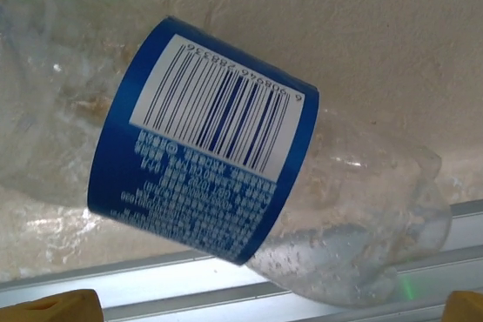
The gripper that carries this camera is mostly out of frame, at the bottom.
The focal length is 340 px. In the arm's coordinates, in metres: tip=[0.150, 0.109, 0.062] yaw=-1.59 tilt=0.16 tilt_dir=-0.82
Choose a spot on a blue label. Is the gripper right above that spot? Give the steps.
Blue label: at (204, 141)
Going straight down, the gripper lands at: (257, 220)
Error right in the picture ≈ -0.015 m
Error up in the picture ≈ 0.047 m
Picture right, in the arm's axes = (cos(yaw), sin(yaw)) = (cos(-1.59), sin(-1.59)) = (-0.019, -1.000)
Picture up, in the arm's axes = (-sin(yaw), cos(yaw)) = (1.000, -0.019)
Move = error right × picture right + error up × picture up = -0.015 × (-0.019, -1.000) + 0.047 × (1.000, -0.019) = (0.047, 0.014) m
Target = tip + move = (0.150, 0.109) + (0.047, 0.014) = (0.197, 0.123) m
Distance to move = √(0.047² + 0.014²) = 0.049 m
Lined up (within 0.02 m)? 0.049 ≥ 0.02, so no
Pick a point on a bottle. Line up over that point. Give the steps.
Bottle: at (359, 207)
Going straight down, the gripper lands at: (257, 220)
Error right in the picture ≈ 0.044 m
Error up in the picture ≈ 0.004 m
Picture right, in the arm's axes = (cos(yaw), sin(yaw)) = (cos(-1.59), sin(-1.59)) = (-0.019, -1.000)
Picture up, in the arm's axes = (-sin(yaw), cos(yaw)) = (1.000, -0.019)
Move = error right × picture right + error up × picture up = 0.044 × (-0.019, -1.000) + 0.004 × (1.000, -0.019) = (0.003, -0.044) m
Target = tip + move = (0.150, 0.109) + (0.003, -0.044) = (0.153, 0.065) m
Distance to move = √(0.003² + (-0.044)²) = 0.044 m
Lined up before moving (within 0.02 m)? 0.044 ≥ 0.02, so no
